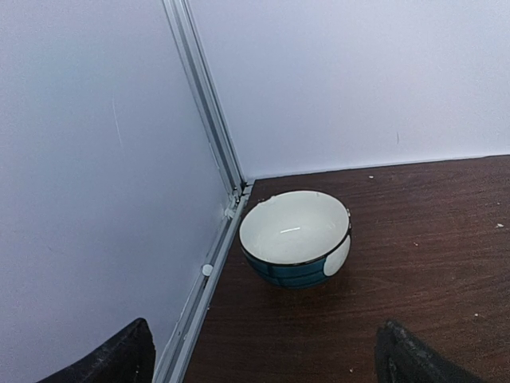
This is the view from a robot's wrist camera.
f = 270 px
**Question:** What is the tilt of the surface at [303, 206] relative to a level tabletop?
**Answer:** 59 degrees

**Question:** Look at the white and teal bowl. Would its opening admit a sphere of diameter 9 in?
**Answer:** no

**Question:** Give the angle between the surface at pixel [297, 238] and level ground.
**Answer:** 25 degrees

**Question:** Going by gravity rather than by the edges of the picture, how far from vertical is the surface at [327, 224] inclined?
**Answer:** 33 degrees

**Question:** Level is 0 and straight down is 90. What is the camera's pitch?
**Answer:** 30 degrees

